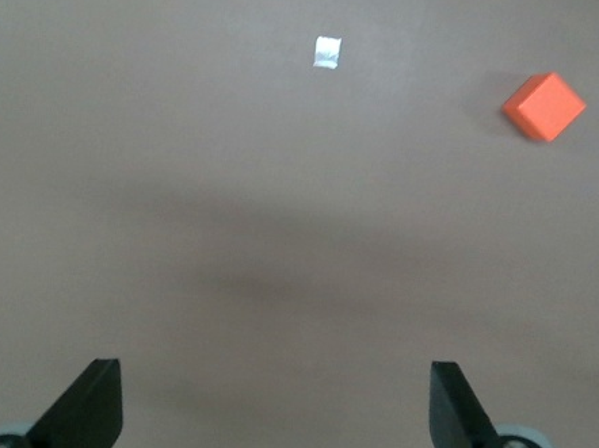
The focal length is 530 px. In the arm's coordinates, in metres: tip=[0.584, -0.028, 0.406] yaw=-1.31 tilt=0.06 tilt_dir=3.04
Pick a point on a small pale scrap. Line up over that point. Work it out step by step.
Small pale scrap: pixel (325, 46)
Where the gripper would land: (308, 178)
Gap right in the picture ~ 0.020 m
Gap up in the picture ~ 0.141 m
Picture right, in the arm's axes = (cos(yaw), sin(yaw)) = (cos(-1.31), sin(-1.31)) = (0.258, -0.966)
Picture up, in the arm's axes = (-sin(yaw), cos(yaw)) = (0.966, 0.258)
Move = gap right * picture right + gap up * picture up = 0.020 * (0.258, -0.966) + 0.141 * (0.966, 0.258) = (0.141, 0.017) m
New position = tip + move = (0.584, -0.028) + (0.141, 0.017) = (0.725, -0.011) m
Distance to move = sqrt(0.141**2 + 0.017**2) = 0.142 m
Already lined up (within 0.02 m)? 0.142 >= 0.02, so no
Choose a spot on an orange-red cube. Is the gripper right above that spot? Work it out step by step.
Orange-red cube: pixel (545, 104)
Where the gripper would land: (308, 178)
Gap right in the picture ~ 0.235 m
Gap up in the picture ~ 0.076 m
Picture right, in the arm's axes = (cos(yaw), sin(yaw)) = (cos(-1.31), sin(-1.31)) = (0.258, -0.966)
Picture up, in the arm's axes = (-sin(yaw), cos(yaw)) = (0.966, 0.258)
Move = gap right * picture right + gap up * picture up = 0.235 * (0.258, -0.966) + 0.076 * (0.966, 0.258) = (0.134, -0.207) m
New position = tip + move = (0.584, -0.028) + (0.134, -0.207) = (0.718, -0.235) m
Distance to move = sqrt(0.134**2 + (-0.207)**2) = 0.247 m
Lined up (within 0.02 m)? 0.247 >= 0.02, so no
